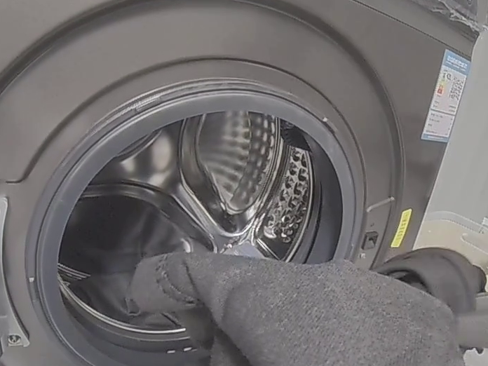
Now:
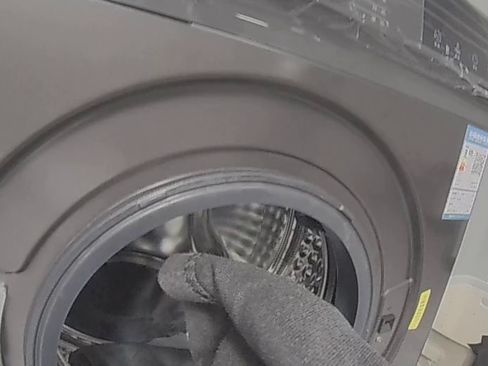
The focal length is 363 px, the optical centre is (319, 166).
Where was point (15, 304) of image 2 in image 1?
[16, 214]
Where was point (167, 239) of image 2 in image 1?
[156, 173]
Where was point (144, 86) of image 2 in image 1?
out of view
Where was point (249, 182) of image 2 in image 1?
[237, 90]
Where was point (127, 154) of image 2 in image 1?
[123, 62]
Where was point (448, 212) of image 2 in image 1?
[427, 133]
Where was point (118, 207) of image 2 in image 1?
[115, 113]
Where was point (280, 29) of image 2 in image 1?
out of view
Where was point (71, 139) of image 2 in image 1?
[71, 48]
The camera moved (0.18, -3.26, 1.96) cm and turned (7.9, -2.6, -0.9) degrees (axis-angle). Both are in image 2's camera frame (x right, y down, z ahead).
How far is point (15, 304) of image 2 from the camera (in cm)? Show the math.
Match in image 1: (16, 214)
Lens distortion: too large to triangulate
Depth by eye ≈ 18.9 cm
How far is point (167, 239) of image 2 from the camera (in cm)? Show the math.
Match in image 1: (156, 173)
Lens distortion: too large to triangulate
Depth by eye ≈ 52.4 cm
